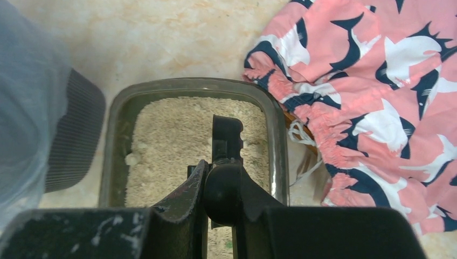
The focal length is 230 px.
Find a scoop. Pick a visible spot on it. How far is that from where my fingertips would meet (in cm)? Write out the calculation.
Where the fingertips would meet: at (222, 163), depth ≈ 14.9 cm
Scoop: at (226, 136), depth ≈ 20.3 cm
Ahead = object depth - fingertip depth = 20.3 - 14.9 = 5.4 cm
Right of the fingertips ≈ 0.2 cm
Down from the fingertips ≈ -1.6 cm
Distance = √(ahead² + right² + down²) = √(5.4² + 0.2² + (-1.6)²) = 5.6 cm
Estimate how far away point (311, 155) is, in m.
0.389
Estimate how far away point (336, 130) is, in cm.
32.8
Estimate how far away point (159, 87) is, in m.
0.299
